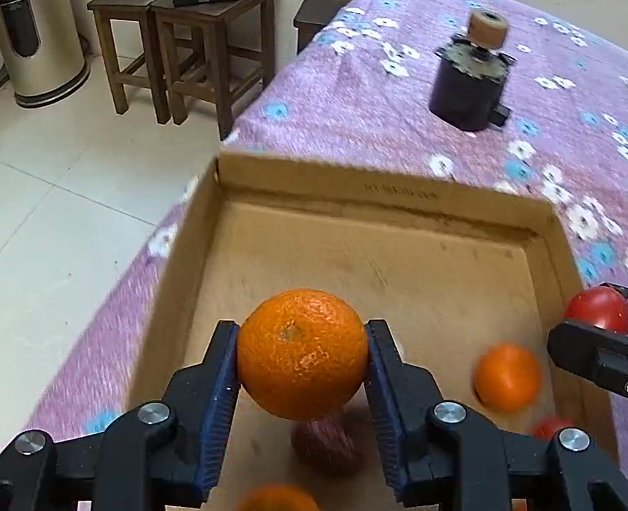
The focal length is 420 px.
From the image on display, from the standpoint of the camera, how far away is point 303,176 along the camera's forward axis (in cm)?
21.8

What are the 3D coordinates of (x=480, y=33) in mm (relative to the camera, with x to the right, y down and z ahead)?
(128, -164, 269)

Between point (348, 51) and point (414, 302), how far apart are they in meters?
0.241

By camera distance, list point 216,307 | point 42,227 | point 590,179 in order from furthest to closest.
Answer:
point 42,227 → point 590,179 → point 216,307

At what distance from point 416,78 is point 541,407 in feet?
0.964

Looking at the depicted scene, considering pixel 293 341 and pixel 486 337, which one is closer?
pixel 293 341

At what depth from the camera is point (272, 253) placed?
0.730ft

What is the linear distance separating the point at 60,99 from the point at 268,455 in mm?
1865

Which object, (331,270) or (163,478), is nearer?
(163,478)

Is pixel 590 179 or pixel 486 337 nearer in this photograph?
pixel 486 337

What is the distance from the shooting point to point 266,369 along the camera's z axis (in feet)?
0.337

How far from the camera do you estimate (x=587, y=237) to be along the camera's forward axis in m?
0.262

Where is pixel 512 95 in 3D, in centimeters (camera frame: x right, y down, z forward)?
(19.6, -15.3, 36.1)

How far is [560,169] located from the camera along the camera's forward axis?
29.6 centimetres

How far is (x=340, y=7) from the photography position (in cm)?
110.8

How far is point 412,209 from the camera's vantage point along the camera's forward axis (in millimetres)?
237

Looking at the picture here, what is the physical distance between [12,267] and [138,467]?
1314 millimetres

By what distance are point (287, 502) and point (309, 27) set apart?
1141mm

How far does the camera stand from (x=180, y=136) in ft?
4.591

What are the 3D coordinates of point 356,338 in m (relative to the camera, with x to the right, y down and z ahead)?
(0.011, 0.022, 0.110)

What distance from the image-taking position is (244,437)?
0.548ft

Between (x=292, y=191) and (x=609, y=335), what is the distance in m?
0.169

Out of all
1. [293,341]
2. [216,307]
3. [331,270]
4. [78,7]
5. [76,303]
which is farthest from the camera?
[78,7]
